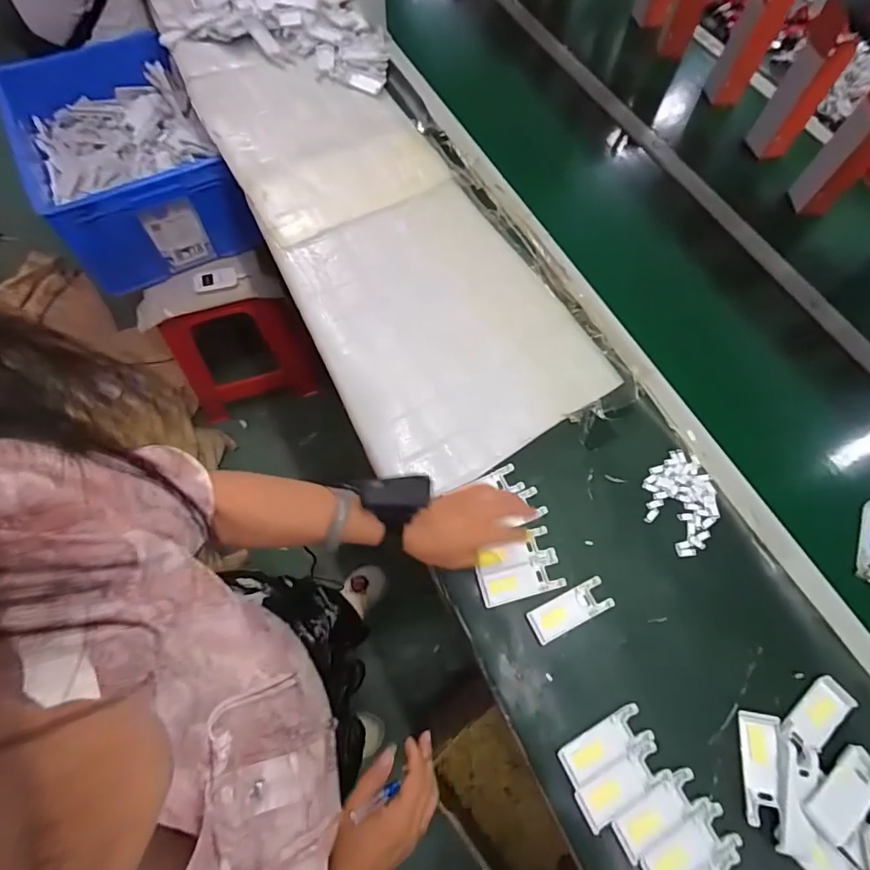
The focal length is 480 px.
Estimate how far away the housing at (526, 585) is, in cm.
60.4
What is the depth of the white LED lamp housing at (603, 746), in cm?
53.7
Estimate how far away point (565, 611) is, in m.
0.591
